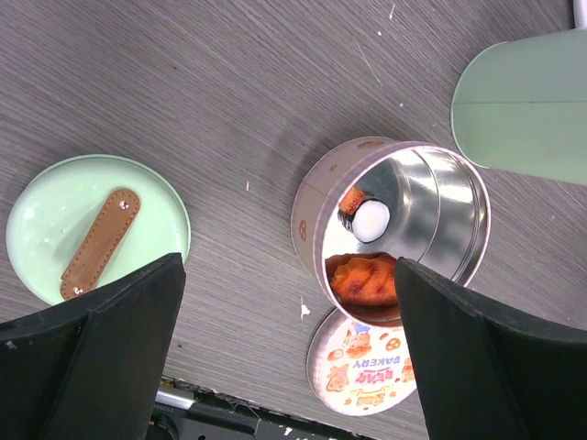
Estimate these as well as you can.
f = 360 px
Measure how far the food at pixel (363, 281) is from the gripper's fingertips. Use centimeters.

14.8 cm

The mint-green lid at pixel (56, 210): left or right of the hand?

left

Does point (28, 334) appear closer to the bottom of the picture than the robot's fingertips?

yes

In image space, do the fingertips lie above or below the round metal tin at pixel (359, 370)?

above

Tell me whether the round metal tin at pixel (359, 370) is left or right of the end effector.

right

